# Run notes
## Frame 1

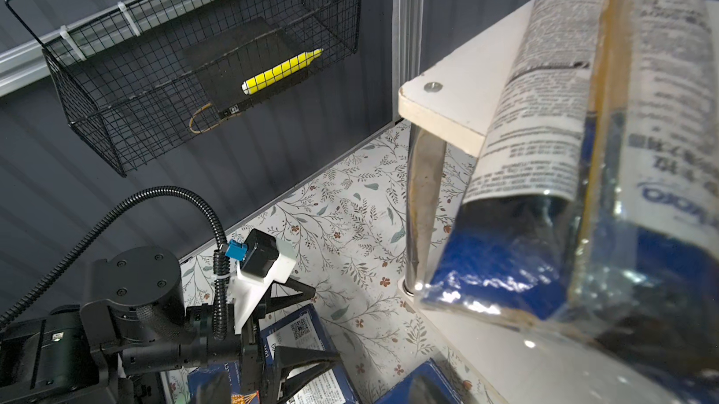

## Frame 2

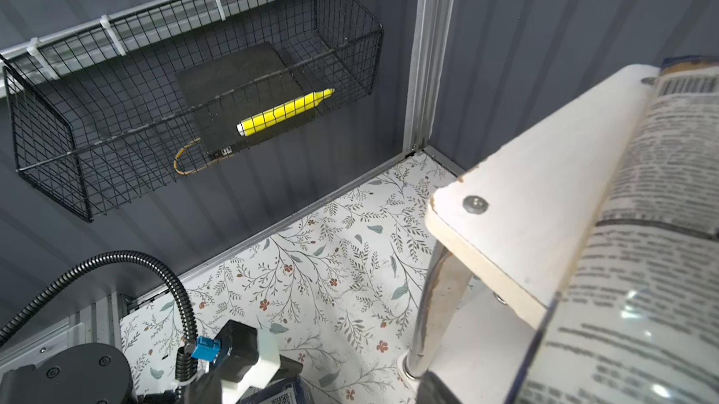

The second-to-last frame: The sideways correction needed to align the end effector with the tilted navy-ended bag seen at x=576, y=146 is 0.10 m right.
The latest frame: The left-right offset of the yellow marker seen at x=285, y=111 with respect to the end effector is 0.03 m left.
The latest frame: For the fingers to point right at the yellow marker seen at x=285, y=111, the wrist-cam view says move up.
